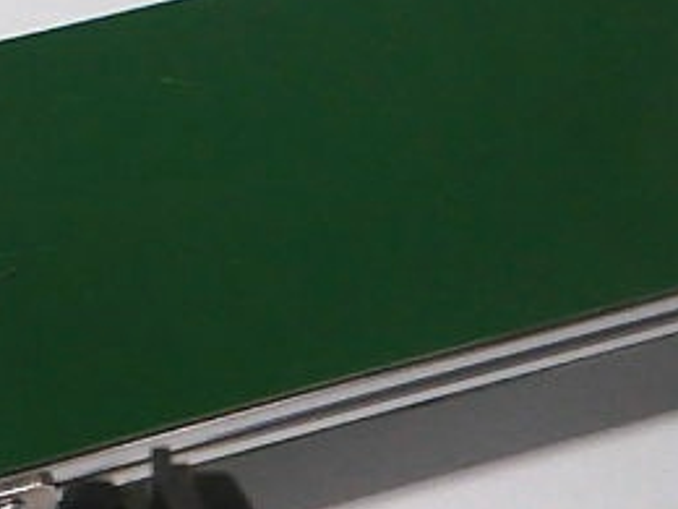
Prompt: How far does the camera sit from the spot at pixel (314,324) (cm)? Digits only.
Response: 34.0

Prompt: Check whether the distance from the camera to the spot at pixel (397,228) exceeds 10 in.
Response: yes

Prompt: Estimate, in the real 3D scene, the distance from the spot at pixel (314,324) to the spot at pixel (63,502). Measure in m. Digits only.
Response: 0.227

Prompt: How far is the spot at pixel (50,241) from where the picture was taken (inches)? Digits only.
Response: 13.8

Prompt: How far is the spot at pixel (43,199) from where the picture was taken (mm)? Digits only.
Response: 360

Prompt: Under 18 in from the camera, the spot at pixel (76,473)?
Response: yes

